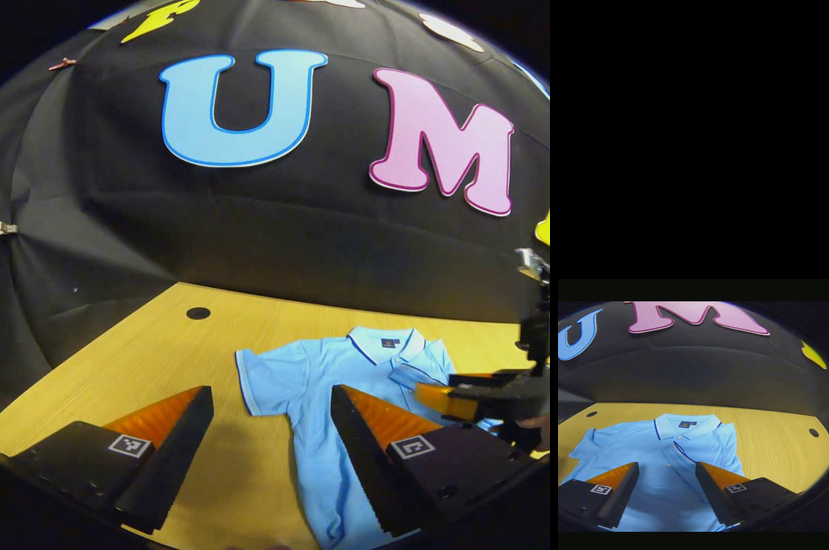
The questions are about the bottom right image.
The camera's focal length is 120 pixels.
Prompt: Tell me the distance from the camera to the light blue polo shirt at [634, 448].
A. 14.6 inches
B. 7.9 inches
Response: B

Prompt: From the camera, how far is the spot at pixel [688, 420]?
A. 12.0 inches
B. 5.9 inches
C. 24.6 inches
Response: A

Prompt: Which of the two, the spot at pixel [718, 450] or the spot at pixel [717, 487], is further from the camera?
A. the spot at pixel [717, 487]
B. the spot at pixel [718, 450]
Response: B

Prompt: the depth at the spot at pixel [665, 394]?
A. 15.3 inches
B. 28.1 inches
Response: A

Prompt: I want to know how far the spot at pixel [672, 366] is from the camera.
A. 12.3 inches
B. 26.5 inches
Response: A

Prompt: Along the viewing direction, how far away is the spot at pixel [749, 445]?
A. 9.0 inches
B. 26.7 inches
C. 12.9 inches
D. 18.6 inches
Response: A

